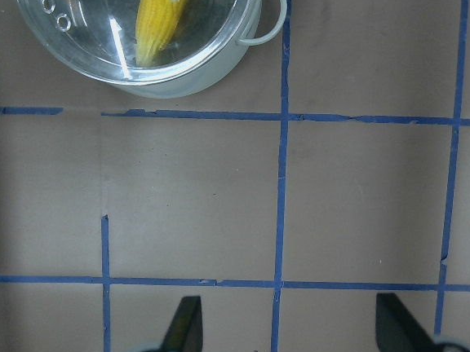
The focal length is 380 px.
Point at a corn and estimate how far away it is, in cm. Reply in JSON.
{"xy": [164, 11], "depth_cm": 40.9}
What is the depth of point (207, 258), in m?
0.535
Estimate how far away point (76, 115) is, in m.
0.511
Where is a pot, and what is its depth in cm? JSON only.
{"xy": [234, 59], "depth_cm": 44.1}
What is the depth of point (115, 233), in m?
0.530
